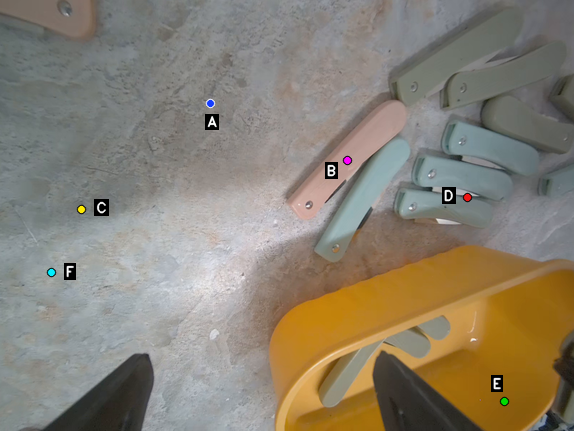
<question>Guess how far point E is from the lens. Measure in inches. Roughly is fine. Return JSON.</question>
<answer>{"estimate_in": 9}</answer>
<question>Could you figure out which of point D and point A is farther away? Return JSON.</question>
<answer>{"estimate": "point D"}</answer>
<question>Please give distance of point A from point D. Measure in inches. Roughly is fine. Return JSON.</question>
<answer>{"estimate_in": 8}</answer>
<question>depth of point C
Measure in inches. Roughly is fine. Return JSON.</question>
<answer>{"estimate_in": 5}</answer>
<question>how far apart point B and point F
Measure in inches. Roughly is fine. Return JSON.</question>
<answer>{"estimate_in": 8}</answer>
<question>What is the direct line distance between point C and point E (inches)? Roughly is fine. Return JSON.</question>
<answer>{"estimate_in": 15}</answer>
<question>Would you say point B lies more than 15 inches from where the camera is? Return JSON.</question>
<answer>{"estimate": false}</answer>
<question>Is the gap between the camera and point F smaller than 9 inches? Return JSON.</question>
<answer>{"estimate": true}</answer>
